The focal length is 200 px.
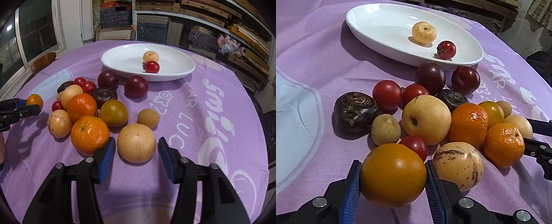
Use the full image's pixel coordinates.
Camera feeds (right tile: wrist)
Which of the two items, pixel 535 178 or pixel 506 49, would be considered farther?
pixel 506 49

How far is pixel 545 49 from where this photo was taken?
4.332ft

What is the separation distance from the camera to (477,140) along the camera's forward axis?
6.98 inches

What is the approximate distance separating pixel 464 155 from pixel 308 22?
0.347 meters

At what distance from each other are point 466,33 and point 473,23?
13.10 inches

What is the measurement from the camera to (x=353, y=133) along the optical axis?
0.574ft

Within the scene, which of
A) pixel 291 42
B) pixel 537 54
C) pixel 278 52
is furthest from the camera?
pixel 537 54

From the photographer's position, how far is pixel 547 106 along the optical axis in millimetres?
360

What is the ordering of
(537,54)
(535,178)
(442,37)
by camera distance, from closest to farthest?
1. (535,178)
2. (442,37)
3. (537,54)

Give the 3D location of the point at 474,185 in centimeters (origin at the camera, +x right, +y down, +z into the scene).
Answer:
(5.1, 6.1, 15.1)

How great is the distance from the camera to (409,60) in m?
0.253

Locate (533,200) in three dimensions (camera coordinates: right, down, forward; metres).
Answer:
(0.139, 0.099, 0.177)

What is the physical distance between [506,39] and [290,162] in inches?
79.01

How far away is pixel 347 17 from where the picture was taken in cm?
28.4

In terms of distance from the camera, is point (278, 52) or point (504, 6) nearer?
point (278, 52)

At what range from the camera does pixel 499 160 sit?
7.12 inches

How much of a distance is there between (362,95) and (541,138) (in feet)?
0.893

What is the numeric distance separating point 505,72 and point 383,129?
0.351m

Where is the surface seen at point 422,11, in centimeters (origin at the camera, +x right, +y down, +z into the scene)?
(2.6, -24.0, 42.4)

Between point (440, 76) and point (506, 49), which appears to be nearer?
point (440, 76)

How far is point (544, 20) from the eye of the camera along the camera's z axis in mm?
1195

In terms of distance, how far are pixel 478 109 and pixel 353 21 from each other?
0.251 metres

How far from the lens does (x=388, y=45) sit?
0.783 ft
